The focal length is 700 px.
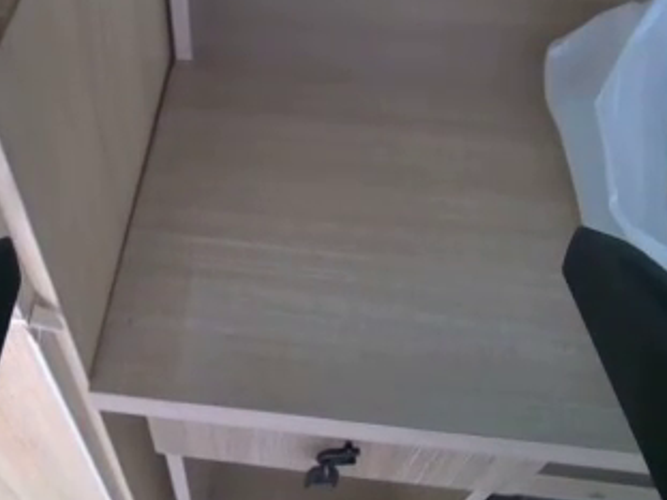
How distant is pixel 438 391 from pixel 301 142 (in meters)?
0.233

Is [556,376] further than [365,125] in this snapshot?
No

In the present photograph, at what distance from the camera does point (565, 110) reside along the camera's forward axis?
0.585 meters

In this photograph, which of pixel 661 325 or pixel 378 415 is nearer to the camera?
pixel 661 325

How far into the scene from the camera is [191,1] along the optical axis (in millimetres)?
602

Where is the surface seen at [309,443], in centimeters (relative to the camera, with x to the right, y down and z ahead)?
(-1.8, 13.4, 49.3)

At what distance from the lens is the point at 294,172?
1.859 ft

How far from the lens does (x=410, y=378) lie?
47.2cm

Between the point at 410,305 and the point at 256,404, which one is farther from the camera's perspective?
the point at 410,305

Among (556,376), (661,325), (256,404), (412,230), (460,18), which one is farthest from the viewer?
(460,18)

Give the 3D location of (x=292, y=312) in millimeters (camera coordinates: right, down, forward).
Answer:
(-30, 43, 490)

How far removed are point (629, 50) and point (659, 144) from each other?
0.071 m

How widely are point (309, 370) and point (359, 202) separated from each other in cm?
15.0

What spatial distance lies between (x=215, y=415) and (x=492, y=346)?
19.0 centimetres

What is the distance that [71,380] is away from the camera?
0.416 metres

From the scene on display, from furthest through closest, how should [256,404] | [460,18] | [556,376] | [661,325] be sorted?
1. [460,18]
2. [556,376]
3. [256,404]
4. [661,325]

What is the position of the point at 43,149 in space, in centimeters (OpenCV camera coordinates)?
(-13.5, -4.7, 31.8)

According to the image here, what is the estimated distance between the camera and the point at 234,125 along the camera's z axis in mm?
590

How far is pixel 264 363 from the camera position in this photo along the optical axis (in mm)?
463

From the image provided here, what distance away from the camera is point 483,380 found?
47.9 centimetres

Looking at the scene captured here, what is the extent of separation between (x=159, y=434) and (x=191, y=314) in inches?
4.46

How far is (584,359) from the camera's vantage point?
499mm

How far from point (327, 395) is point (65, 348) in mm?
166
